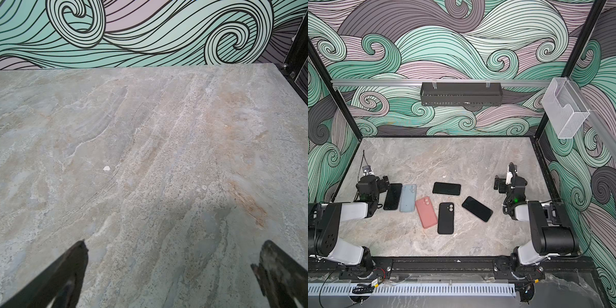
Moving straight along its axis, the tool tip reaches the level of the small white fleck at (105,168) after 12.6 centimeters.
The small white fleck at (105,168) lies to the gripper's left.
